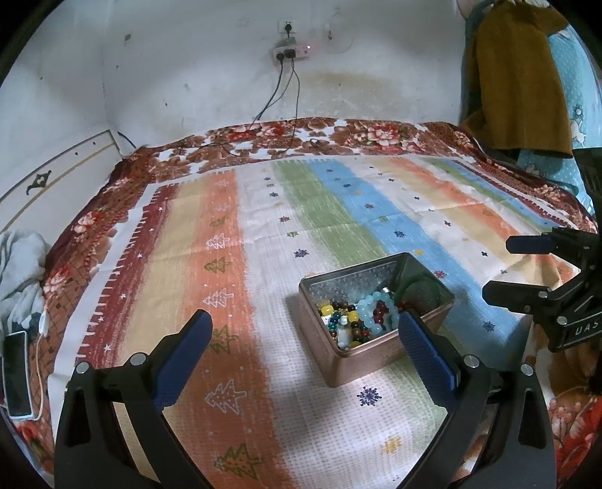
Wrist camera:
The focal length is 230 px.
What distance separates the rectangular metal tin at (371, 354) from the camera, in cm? The rectangular metal tin at (371, 354) sits about 17 centimetres away.
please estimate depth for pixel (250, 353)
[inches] The depth is 9 inches.
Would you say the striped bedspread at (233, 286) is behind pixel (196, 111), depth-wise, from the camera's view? no
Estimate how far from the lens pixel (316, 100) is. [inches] The camera is 39 inches from pixel (316, 100).
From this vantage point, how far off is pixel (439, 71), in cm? It's 94 centimetres away.
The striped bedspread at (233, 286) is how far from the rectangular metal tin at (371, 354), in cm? approx 21 centimetres
